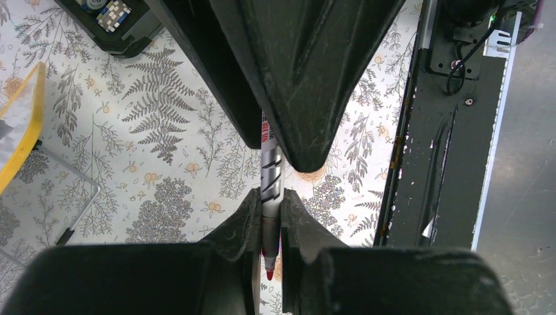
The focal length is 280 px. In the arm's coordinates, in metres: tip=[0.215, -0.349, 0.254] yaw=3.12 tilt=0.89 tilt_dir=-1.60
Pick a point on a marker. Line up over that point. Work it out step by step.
Marker: at (270, 178)
Spot straight below the gripper: (274, 176)
Error right in the image ≈ -0.002 m
Error up in the image ≈ 0.011 m
Image right, in the arm's axes = (cos(yaw), sin(yaw)) = (cos(3.12), sin(3.12)) = (-1.000, 0.022)
Image up, in the arm's axes = (-sin(yaw), cos(yaw)) = (-0.022, -1.000)
Move = error right · image right + error up · image up = -0.002 · (-1.000, 0.022) + 0.011 · (-0.022, -1.000) = (0.002, -0.011) m
Target = tip + move = (0.215, -0.349) + (0.002, -0.011) = (0.217, -0.360) m
Distance to move = √(0.002² + (-0.011)²) = 0.011 m
Lined up before the move (within 0.02 m)? 0.011 < 0.02, so yes
